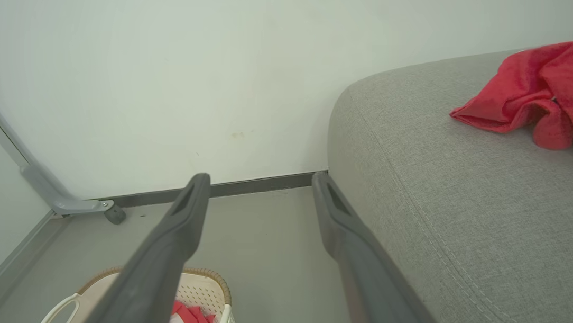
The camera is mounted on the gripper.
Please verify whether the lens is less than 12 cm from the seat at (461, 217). nope
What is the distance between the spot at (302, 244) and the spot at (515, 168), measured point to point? 44.1 cm
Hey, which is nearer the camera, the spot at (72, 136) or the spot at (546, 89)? the spot at (546, 89)
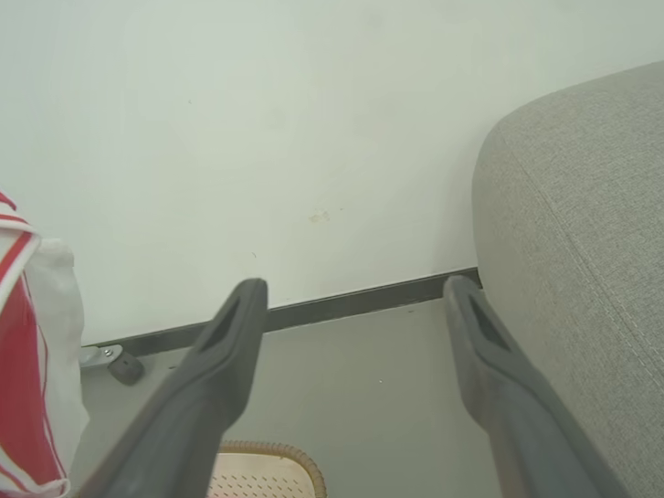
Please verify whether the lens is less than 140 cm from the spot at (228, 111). yep
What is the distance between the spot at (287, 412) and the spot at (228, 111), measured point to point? 42.8 cm
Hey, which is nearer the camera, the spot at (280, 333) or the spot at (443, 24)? the spot at (443, 24)
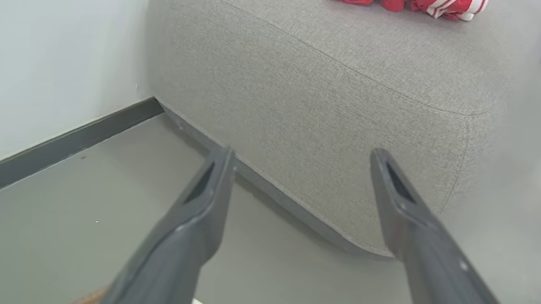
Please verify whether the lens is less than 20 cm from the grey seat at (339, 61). nope
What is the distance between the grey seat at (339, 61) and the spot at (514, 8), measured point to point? 43.6 cm
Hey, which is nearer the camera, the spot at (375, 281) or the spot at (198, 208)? the spot at (198, 208)
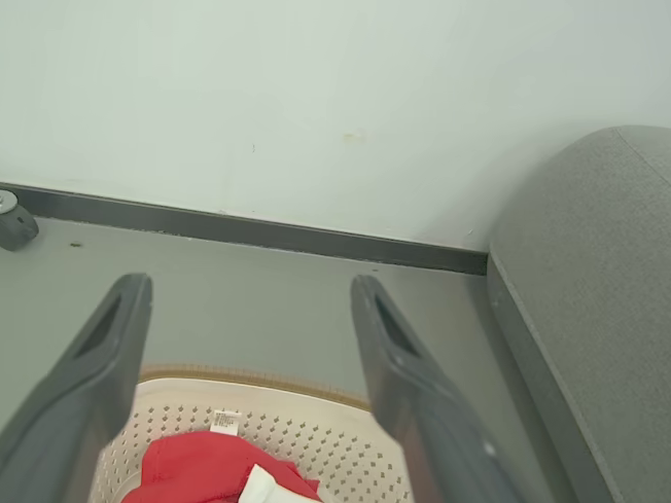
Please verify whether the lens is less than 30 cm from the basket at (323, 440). nope
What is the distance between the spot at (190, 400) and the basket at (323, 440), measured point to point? 13.2 cm
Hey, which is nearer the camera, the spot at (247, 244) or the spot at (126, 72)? the spot at (126, 72)
